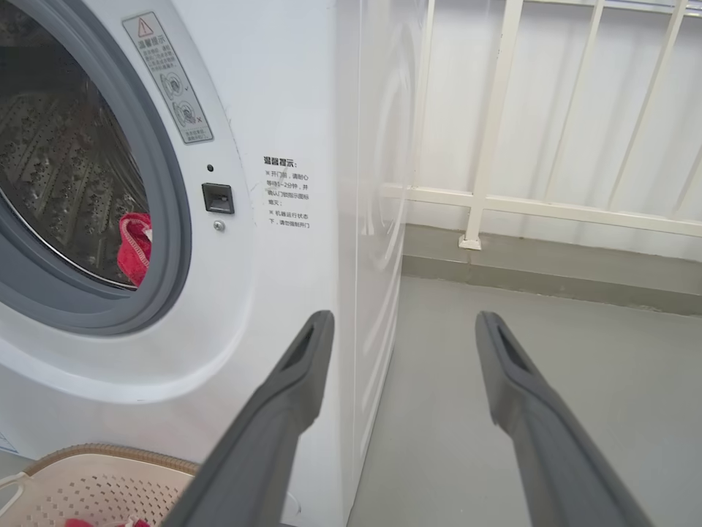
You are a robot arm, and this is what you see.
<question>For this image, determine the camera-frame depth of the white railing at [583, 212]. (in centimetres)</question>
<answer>110.8 centimetres</answer>
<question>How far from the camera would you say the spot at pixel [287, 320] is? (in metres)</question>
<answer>0.309 metres</answer>
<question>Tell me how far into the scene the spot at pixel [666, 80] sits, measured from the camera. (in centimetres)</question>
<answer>96.8 centimetres</answer>
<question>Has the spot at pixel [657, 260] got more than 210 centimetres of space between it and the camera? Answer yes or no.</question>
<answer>No</answer>
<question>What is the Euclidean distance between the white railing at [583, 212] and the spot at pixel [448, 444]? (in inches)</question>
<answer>36.0 inches</answer>
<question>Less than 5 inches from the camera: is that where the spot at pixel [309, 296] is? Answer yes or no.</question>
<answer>No</answer>
